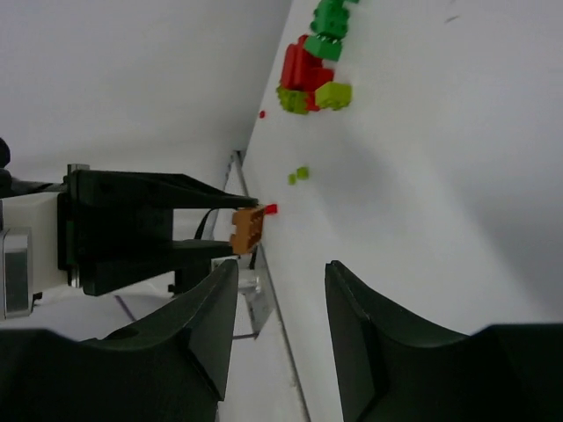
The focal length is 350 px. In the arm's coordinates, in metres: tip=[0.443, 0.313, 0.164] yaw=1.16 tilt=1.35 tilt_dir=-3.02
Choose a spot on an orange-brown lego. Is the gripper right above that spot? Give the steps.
Orange-brown lego: at (247, 219)
Where the gripper would land: (529, 262)
Offset right in the picture ≈ -0.094 m
Offset up in the picture ≈ 0.032 m
Picture right, in the arm's axes = (cos(yaw), sin(yaw)) = (cos(1.16), sin(1.16)) = (0.399, 0.917)
Picture up, in the arm's axes = (-sin(yaw), cos(yaw)) = (-0.917, 0.399)
Move = offset right × picture right + offset up × picture up = -0.094 × (0.399, 0.917) + 0.032 × (-0.917, 0.399) = (-0.067, -0.073) m
New position = tip + move = (0.443, 0.313) + (-0.067, -0.073) = (0.376, 0.240) m
Length of the move = √((-0.067)² + (-0.073)²) = 0.099 m
Lined up (within 0.02 m)? 0.099 ≥ 0.02, so no
